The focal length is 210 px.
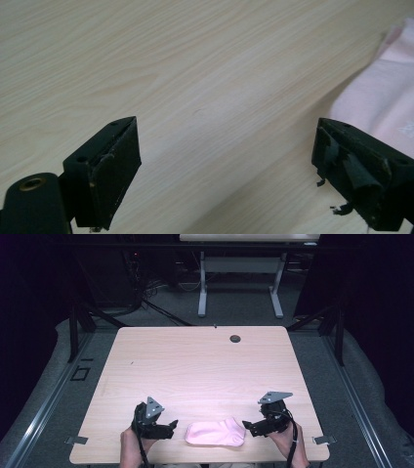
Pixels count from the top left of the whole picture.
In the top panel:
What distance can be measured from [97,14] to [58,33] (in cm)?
5.1

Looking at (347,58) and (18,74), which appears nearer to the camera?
(347,58)

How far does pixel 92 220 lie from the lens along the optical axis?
0.215 ft

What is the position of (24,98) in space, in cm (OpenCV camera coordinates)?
(-17.8, -1.7, 20.6)

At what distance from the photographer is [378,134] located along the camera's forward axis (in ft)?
0.507

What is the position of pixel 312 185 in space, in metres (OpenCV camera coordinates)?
(0.076, 0.049, 0.150)

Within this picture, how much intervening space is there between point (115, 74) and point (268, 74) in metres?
0.150

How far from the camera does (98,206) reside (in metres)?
0.065

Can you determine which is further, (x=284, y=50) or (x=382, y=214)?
(x=284, y=50)

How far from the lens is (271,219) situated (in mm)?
142

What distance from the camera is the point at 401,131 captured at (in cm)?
15.6

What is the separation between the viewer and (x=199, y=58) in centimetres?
21.4

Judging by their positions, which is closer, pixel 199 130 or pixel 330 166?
pixel 330 166

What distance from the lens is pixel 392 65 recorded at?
179 mm

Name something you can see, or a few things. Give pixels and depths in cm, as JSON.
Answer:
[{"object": "sock", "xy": [381, 98], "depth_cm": 16.5}]

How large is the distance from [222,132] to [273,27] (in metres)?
0.134

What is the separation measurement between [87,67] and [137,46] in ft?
0.184

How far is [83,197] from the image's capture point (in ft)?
0.208
